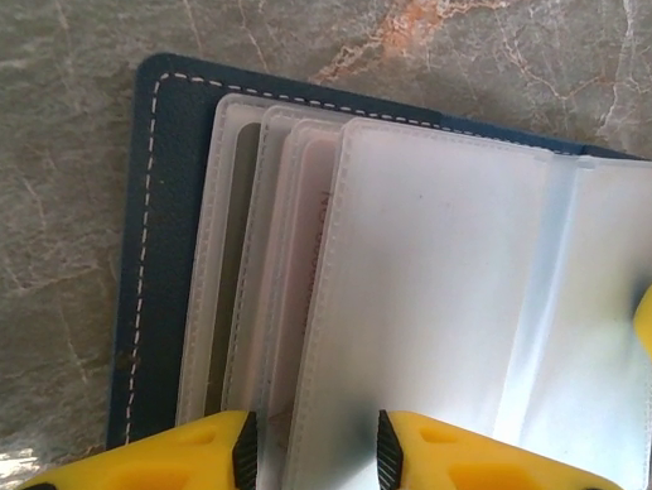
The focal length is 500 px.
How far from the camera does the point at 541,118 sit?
4.66 inches

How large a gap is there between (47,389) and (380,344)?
61 millimetres

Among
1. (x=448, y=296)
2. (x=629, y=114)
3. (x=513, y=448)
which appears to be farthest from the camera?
(x=629, y=114)

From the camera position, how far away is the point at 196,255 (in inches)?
3.49

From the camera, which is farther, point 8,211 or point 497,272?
point 497,272

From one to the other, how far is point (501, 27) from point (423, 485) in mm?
94

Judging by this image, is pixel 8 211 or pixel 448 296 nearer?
pixel 8 211

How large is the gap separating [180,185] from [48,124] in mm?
22

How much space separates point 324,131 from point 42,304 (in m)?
0.06

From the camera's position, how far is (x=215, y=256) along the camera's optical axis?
90mm

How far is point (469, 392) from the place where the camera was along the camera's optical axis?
0.377 feet

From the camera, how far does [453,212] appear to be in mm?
98

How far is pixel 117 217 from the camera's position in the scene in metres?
0.09

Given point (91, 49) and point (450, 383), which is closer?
point (91, 49)

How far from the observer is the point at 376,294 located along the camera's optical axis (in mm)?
93

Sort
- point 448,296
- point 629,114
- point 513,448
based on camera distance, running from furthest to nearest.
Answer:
point 629,114 > point 448,296 > point 513,448

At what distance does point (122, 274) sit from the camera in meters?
0.09

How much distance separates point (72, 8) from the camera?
7.6 cm

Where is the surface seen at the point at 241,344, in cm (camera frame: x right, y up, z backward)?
(-1.6, -1.9, -9.3)

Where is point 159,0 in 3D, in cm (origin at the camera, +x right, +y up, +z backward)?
(-2.7, 4.0, -8.0)

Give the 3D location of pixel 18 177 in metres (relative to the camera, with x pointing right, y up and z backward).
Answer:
(-0.049, 0.011, -0.077)

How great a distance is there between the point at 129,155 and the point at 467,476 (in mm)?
73

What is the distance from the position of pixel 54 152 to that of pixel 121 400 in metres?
0.04
